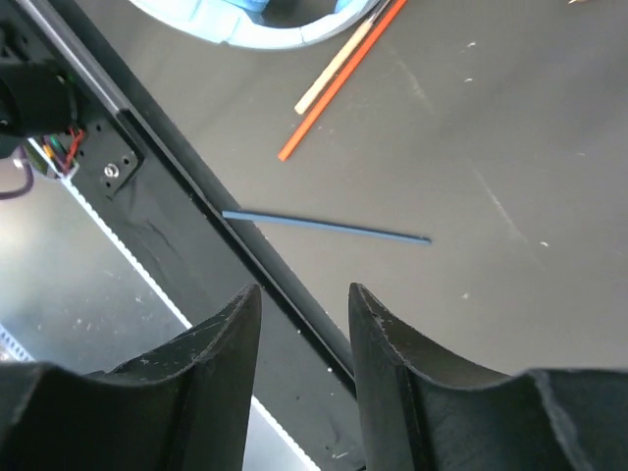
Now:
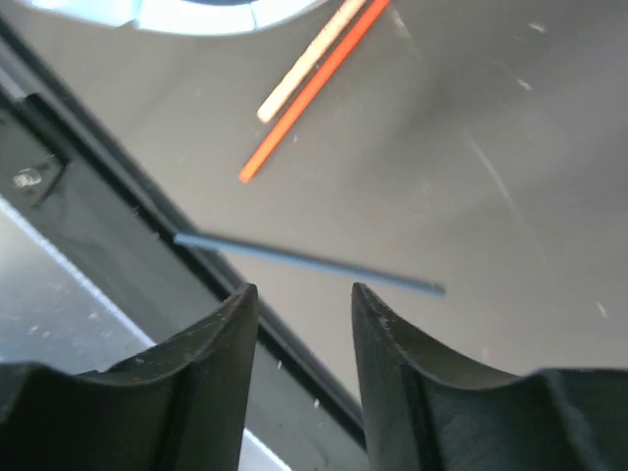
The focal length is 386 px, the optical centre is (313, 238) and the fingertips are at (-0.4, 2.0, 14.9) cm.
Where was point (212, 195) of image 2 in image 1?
[253, 177]
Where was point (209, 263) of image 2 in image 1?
[244, 239]
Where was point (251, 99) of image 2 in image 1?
[292, 98]
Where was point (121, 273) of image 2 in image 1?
[169, 254]
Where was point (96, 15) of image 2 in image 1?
[207, 35]
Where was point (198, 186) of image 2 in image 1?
[243, 171]
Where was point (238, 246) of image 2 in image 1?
[271, 217]
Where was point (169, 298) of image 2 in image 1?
[208, 274]
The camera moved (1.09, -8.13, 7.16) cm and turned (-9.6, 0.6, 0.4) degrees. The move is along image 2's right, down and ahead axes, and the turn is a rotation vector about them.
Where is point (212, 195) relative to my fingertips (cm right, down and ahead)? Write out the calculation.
In image 1: (253, 177)
Lens distortion: small
Corrected for the turn = (253, 177) rotated by (9.6, -0.6, -0.4) degrees = (246, 109)
Shift in y = 109 - 195 = -86 px
Pixels from centre = 109 - 238 = -129 px
Depth = (focal length × move down - pixels from centre × move ahead) / shift = (386 × (-8.13) - (-129) × 7.16) / (-86) = (-3138.18 - (-923.64)) / (-86) = -2214.54 / (-86) = 25.8 cm
Right of the camera = (x - centre x) × depth / focal length = (212 - 313) × 25.8 / 386 = -6.8 cm
Down from the camera = (y - centre y) × depth / focal length = (195 - 238) × 25.8 / 386 = -2.9 cm
Offset = (right, down, depth) - fingertips = (-6.8, -2.9, 25.8) - (-0.4, 2.0, 14.9) = (-6.4, -4.9, 10.9) cm
Would the fingertips close on that exact spot? no
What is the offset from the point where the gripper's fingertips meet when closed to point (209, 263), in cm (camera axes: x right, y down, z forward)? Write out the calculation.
In image 1: (244, 239)
Lens distortion: small
Corrected for the turn = (244, 239) rotated by (9.6, -0.6, -0.4) degrees = (239, 174)
Shift in y = 174 - 263 = -89 px
Pixels from centre = 174 - 238 = -64 px
Depth = (focal length × move down - pixels from centre × move ahead) / shift = (386 × (-8.13) - (-64) × 7.16) / (-89) = (-3138.18 - (-458.24)) / (-89) = -2679.94 / (-89) = 30.1 cm
Right of the camera = (x - centre x) × depth / focal length = (209 - 313) × 30.1 / 386 = -8.1 cm
Down from the camera = (y - centre y) × depth / focal length = (263 - 238) × 30.1 / 386 = 1.9 cm
Offset = (right, down, depth) - fingertips = (-8.1, 1.9, 30.1) - (-0.4, 2.0, 14.9) = (-7.7, -0.1, 15.2) cm
Would the fingertips close on that exact spot? no
